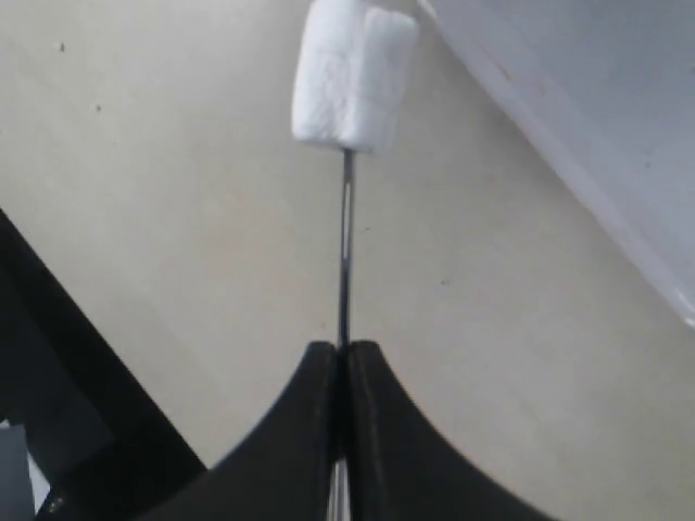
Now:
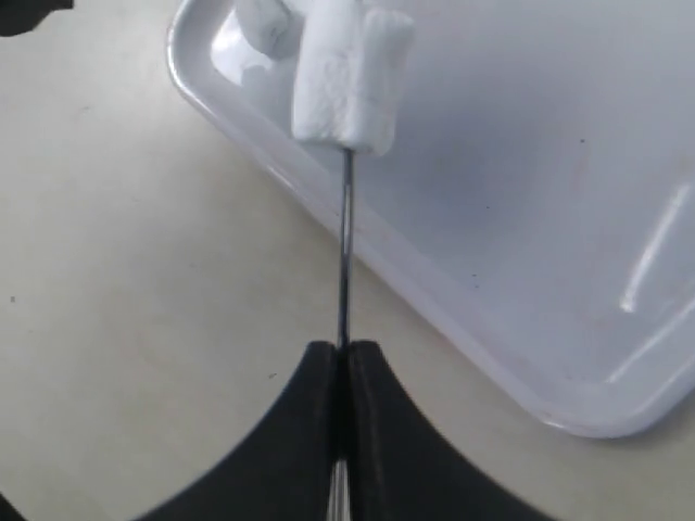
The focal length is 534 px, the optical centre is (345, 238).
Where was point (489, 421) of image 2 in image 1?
[622, 321]
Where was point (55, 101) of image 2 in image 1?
out of view
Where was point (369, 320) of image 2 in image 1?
[498, 185]
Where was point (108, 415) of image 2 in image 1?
[190, 239]
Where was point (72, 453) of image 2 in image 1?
[151, 270]
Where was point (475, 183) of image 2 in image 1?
[685, 28]
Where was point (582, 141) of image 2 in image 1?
out of view
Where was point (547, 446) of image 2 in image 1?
[689, 361]
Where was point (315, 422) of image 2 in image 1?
on the gripper
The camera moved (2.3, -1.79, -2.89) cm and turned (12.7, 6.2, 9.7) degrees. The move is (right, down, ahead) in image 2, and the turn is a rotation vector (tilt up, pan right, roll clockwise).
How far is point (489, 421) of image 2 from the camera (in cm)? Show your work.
In image 1: (622, 321)
Lens distortion: small
Corrected for the turn = (622, 321) rotated by (-12.7, -6.2, -9.7) degrees = (584, 396)
Shift in x = 584 - 489 = 95 px
Pixels from centre = 584 - 345 = 239 px
Depth = (focal length · move right - pixels from centre · move ahead) / shift = (534 · 2.3 - 239 · (-2.89)) / 95 = (1228.2 - (-690.71)) / 95 = 1918.91 / 95 = 20.2 cm
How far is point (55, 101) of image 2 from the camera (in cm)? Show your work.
In image 1: out of view, so can't triangulate
Depth by eye ≈ 30.3 cm
